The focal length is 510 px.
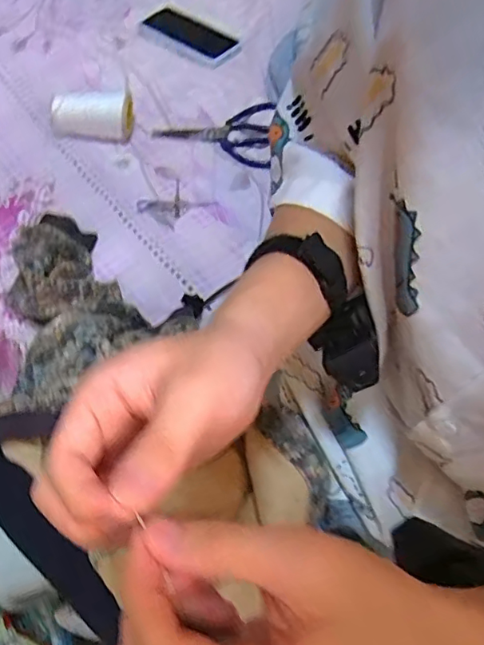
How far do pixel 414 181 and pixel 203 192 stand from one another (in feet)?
1.52

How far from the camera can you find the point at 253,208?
2.356 ft

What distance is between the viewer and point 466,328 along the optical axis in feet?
1.00

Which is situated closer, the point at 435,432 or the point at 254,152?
the point at 435,432

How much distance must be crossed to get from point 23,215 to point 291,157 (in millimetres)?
416

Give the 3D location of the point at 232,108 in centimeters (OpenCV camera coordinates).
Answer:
(-3.3, -29.3, 82.5)

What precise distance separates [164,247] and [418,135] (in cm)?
42.2

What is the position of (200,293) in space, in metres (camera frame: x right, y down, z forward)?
(-0.059, -0.028, 0.637)

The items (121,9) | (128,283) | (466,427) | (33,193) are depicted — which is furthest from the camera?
(121,9)

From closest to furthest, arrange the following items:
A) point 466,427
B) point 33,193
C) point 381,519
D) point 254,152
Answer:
point 466,427
point 381,519
point 33,193
point 254,152

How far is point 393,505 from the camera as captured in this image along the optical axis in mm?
385

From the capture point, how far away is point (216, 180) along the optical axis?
74.6 centimetres

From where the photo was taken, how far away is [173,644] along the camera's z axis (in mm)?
149

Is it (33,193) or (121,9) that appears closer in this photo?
(33,193)

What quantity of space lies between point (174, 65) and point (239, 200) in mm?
293

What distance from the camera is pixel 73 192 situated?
2.298 feet

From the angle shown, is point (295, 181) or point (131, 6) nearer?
point (295, 181)

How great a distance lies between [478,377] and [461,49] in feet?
0.49

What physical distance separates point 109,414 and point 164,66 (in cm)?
78.2

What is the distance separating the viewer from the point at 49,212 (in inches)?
26.33

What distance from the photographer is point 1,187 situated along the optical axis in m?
0.71

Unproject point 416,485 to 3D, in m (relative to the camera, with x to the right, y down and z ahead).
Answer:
(0.121, 0.126, 0.403)

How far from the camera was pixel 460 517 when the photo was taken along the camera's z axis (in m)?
0.39
